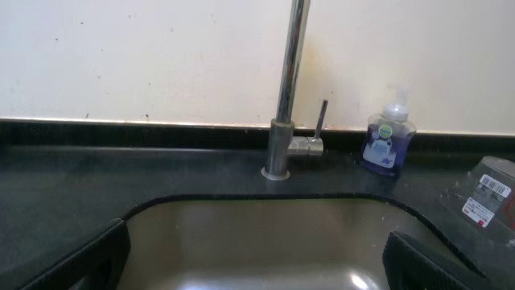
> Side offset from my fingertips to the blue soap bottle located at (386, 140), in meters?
0.222 m to the right
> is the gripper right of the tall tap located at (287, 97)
no
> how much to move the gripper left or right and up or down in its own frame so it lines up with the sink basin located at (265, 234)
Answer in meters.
0.010 m to the right and 0.205 m down
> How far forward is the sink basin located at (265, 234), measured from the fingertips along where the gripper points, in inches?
approximately 7.7 in
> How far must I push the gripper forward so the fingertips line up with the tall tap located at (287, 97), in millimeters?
approximately 292 mm
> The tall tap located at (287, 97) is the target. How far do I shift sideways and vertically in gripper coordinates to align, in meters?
0.038 m to the right and 0.037 m down
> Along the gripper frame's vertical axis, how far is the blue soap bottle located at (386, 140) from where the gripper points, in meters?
0.132 m down
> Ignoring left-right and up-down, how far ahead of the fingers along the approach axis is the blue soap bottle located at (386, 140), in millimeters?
approximately 347 mm
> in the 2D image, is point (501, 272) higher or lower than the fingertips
lower
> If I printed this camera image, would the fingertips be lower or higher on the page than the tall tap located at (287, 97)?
lower
